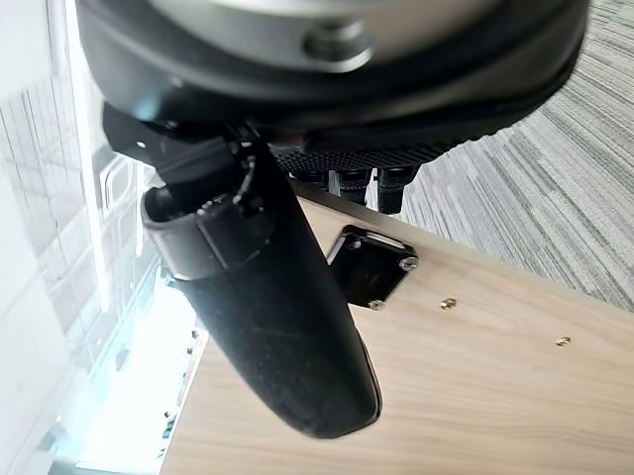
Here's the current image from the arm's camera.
<question>Work out how far the point at (334, 163) is from the point at (333, 312). (Unit: inches)</question>
<answer>1.5</answer>
<question>How far apart, point to point, are the point at (178, 275) and the point at (267, 62)? (Unit: inches)</question>
<answer>1.7</answer>
<question>Distance of the point at (267, 62) from the lens? (Unit: inches)</question>
<answer>1.9</answer>
<question>Find the distance between the point at (185, 404) and the camera. (Unit: inches)</question>
<answer>6.9</answer>
<question>If I'm looking through this camera, how far away is the point at (294, 307)? (Unit: inches)</question>
<answer>2.6</answer>
<question>Which is the more faraway one, the point at (333, 312) or the point at (619, 147)?</question>
<answer>point at (619, 147)</answer>
